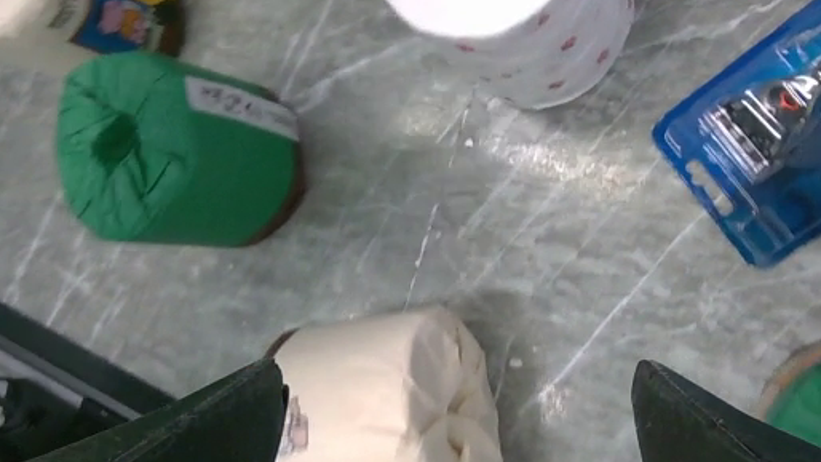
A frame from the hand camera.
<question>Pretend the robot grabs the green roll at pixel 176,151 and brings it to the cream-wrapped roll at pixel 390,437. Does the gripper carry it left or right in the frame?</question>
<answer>right</answer>
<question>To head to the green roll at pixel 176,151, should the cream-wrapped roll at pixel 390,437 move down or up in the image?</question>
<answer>up</answer>
